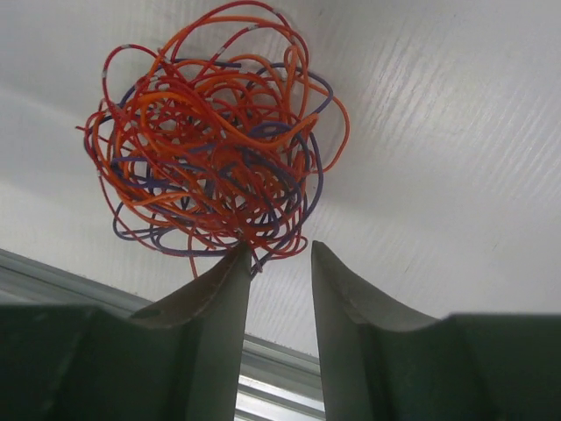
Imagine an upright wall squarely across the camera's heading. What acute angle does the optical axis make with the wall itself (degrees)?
24
